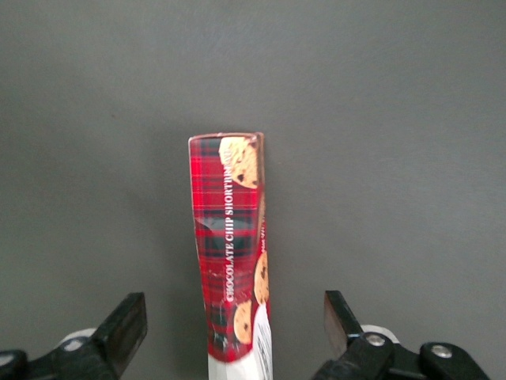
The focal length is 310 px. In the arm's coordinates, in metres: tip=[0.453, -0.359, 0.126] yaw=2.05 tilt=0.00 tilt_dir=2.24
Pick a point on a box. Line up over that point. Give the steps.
Box: pixel (229, 237)
Spot straight below the gripper: (235, 269)
Gap right in the picture ≈ -0.003 m
Gap up in the picture ≈ 0.021 m
Picture right, in the arm's axes = (cos(yaw), sin(yaw)) = (cos(2.05), sin(2.05)) = (-0.461, 0.887)
Picture up, in the arm's axes = (-sin(yaw), cos(yaw)) = (-0.887, -0.461)
Move = gap right × picture right + gap up × picture up = -0.003 × (-0.461, 0.887) + 0.021 × (-0.887, -0.461) = (-0.017, -0.012) m
New position = tip + move = (0.453, -0.359) + (-0.017, -0.012) = (0.436, -0.371) m
Length of the move = √((-0.017)² + (-0.012)²) = 0.021 m
Lined up already (within 0.02 m)? 0.021 ≥ 0.02, so no
